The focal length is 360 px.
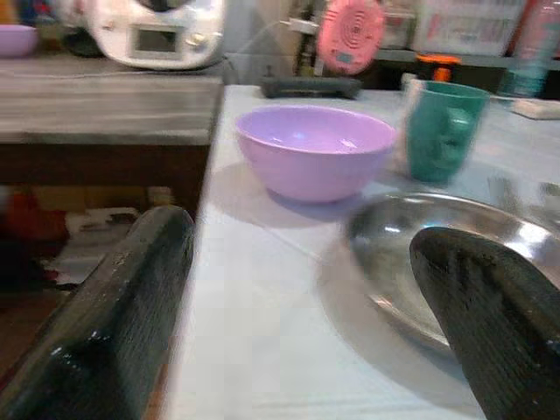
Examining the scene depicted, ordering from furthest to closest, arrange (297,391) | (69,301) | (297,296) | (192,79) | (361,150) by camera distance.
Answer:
(192,79), (361,150), (297,296), (297,391), (69,301)

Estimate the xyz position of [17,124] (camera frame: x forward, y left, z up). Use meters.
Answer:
(0.458, 0.344, 0.109)

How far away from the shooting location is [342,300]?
22.1 centimetres

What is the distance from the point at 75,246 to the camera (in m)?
0.92

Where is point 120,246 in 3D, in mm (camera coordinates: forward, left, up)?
(73, 34, -8)

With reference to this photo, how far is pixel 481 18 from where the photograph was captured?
757mm

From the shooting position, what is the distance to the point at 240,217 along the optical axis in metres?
0.30

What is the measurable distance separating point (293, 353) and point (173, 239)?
128 mm

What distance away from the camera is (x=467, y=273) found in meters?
0.08

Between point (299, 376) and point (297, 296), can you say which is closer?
point (299, 376)

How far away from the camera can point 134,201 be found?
1.03 metres

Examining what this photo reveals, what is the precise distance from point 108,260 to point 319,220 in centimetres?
23.9

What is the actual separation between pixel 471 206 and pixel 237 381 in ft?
0.69

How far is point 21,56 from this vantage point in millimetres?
845

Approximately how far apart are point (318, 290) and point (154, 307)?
166 mm

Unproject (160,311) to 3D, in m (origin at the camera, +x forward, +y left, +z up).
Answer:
(0.075, 0.026, -0.022)

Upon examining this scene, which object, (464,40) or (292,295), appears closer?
(292,295)

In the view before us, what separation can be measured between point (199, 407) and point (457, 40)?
0.88 metres

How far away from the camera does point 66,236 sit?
3.530ft

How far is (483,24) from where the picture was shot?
2.510 feet

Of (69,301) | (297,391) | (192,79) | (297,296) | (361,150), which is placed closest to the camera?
(69,301)

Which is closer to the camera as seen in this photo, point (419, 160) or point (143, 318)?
point (143, 318)

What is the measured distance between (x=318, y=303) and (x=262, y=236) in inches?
3.10
